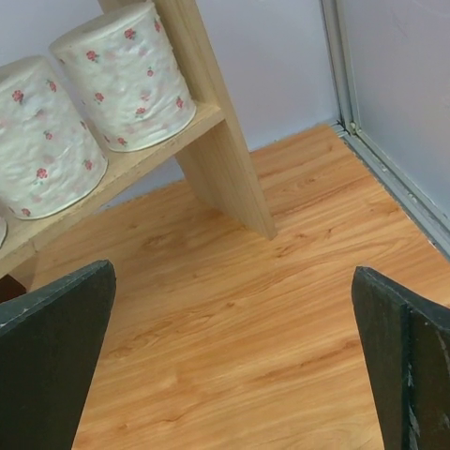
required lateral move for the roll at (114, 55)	left
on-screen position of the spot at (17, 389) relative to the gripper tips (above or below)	below
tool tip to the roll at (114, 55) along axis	27 cm
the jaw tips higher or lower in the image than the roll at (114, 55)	lower
